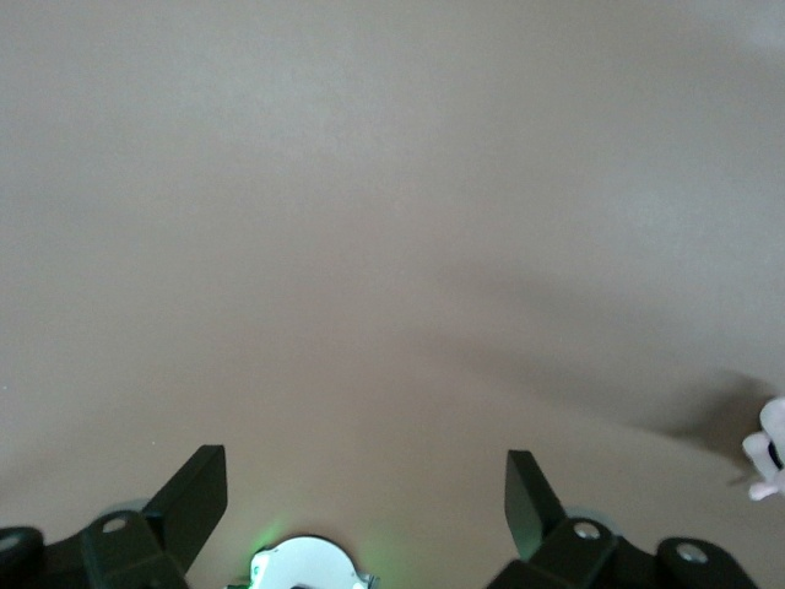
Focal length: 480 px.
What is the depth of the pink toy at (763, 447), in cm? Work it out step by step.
Actual size ≈ 11.2 cm
Edge pixels: (763, 408), (763, 497)
Size in pixels = 497 - 408 = 89 px
Distance = focal length * actual size / size in pixels = 480 * 11.2 / 89 = 60.4 cm
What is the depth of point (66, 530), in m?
0.75
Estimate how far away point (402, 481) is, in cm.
68.2
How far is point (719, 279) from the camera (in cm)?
58.3
